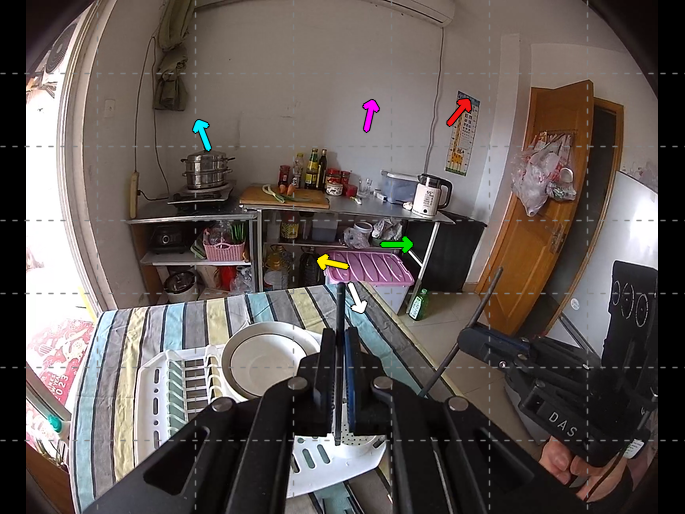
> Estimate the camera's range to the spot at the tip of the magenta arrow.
~1.29 m
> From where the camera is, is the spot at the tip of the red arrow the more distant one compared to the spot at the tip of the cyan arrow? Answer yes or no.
yes
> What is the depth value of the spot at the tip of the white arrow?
~0.57 m
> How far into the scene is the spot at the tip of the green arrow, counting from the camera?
~1.69 m
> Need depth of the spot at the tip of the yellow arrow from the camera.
~1.65 m
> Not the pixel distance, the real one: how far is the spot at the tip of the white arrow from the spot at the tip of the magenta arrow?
~1.39 m
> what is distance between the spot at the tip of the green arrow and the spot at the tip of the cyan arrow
~1.67 m
